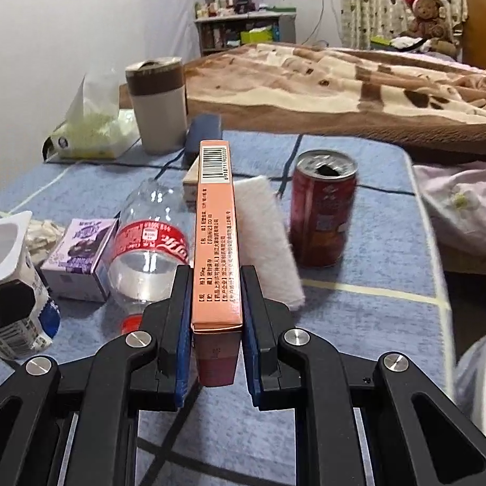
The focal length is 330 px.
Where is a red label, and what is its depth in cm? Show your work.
Location: (145, 235)
Edges: (115, 238), (185, 243)
Apparent span = sqrt((185 - 115)**2 + (243 - 238)**2) = 70 px
Real span ~ 4.9 cm
Distance = focal length * real span / apparent span = 330 * 4.9 / 70 = 23.1 cm
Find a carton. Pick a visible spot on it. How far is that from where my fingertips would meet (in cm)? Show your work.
Where the fingertips would meet: pixel (212, 285), depth ~ 12.9 cm
Carton: pixel (216, 292), depth ~ 9.9 cm
Forward = object depth - fingertip depth = 9.9 - 12.9 = -3.0 cm
Right of the fingertips ~ 0.1 cm
Down from the fingertips ~ -0.6 cm
Distance = sqrt(forward**2 + right**2 + down**2) = sqrt((-3.0)**2 + 0.1**2 + (-0.6)**2) = 3.1 cm
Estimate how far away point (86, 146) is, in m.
0.488
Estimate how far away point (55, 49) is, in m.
1.357
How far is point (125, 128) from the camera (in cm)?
50.3
